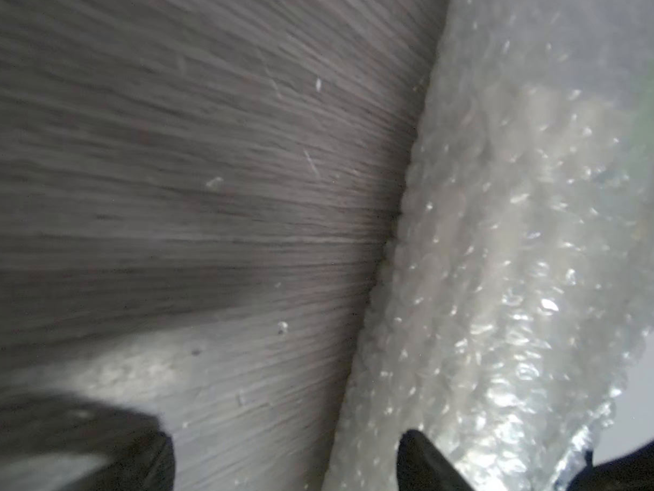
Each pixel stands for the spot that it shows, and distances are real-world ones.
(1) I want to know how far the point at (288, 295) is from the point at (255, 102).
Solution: Approx. 5.5 cm
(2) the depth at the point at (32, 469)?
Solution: Approx. 6.3 cm
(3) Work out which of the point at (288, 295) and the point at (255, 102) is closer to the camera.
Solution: The point at (255, 102)
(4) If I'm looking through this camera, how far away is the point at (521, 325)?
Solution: Approx. 12.2 cm
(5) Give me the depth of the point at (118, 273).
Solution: Approx. 6.9 cm
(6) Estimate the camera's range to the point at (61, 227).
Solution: Approx. 5.8 cm
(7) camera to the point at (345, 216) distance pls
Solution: Approx. 12.5 cm
